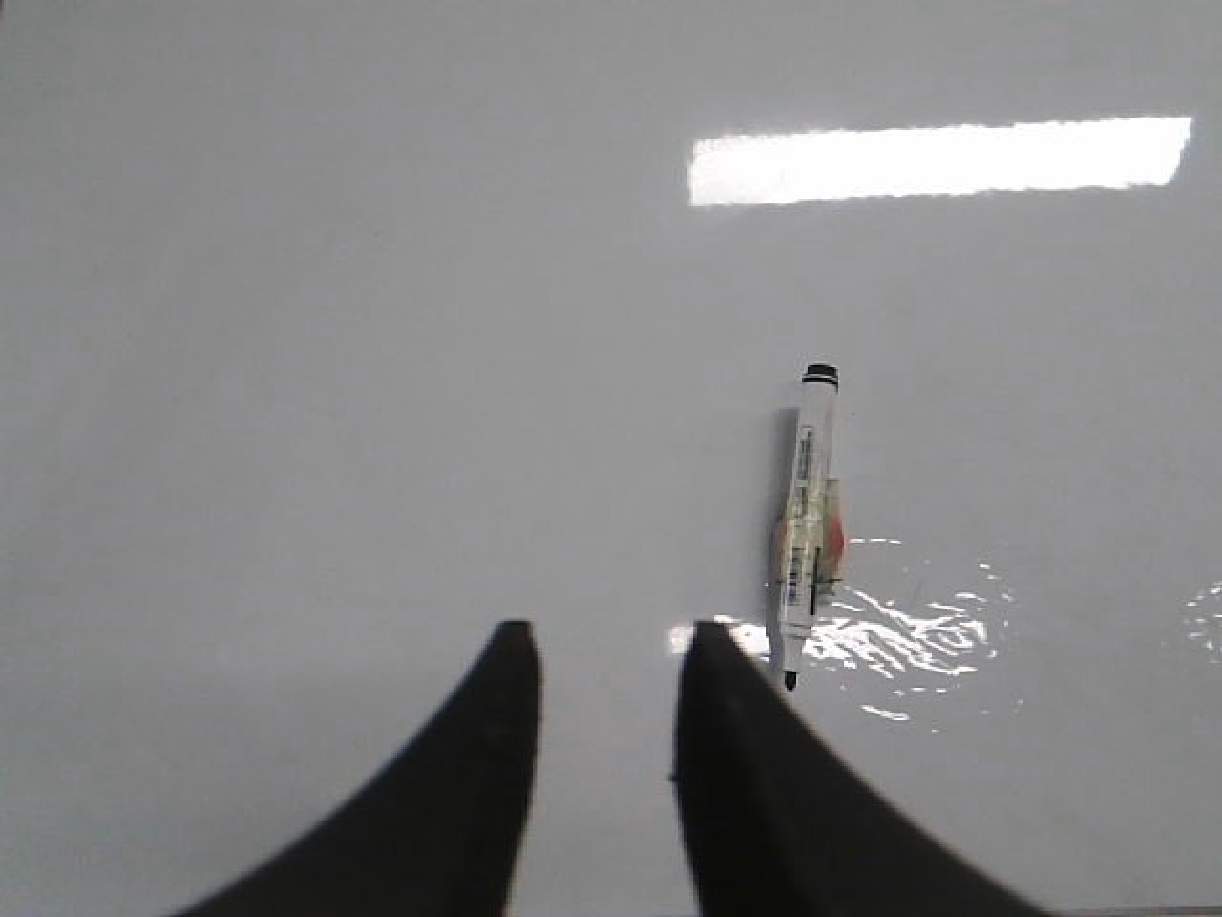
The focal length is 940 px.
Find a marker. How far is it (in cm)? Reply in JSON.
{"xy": [812, 535], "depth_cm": 39.3}
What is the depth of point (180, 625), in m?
0.406
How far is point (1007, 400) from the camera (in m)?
0.436
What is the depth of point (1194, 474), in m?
0.428
